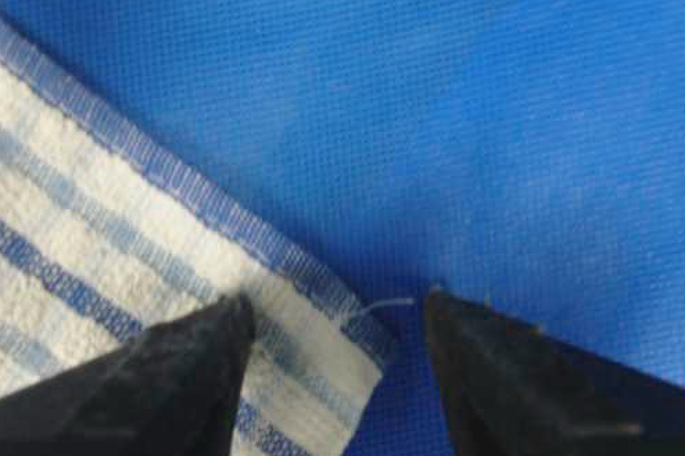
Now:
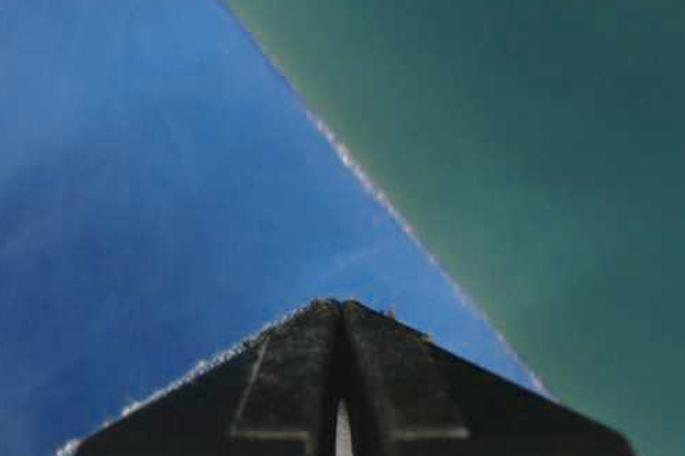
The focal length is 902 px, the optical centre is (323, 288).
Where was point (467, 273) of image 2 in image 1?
out of view
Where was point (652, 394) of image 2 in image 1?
out of view
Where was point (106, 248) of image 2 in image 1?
out of view
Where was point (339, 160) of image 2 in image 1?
out of view
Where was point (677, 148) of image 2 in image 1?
out of view
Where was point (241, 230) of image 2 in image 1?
out of view
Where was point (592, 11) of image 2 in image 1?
out of view
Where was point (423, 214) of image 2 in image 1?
out of view
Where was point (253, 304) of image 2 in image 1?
out of view
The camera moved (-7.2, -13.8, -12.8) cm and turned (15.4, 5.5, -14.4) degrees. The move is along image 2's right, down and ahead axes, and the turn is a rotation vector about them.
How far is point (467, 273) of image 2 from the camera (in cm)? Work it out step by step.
In image 1: out of view, so can't triangulate
Depth ≈ 34.6 cm
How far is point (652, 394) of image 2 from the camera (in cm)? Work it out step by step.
In image 1: out of view, so can't triangulate
Depth ≈ 29.6 cm
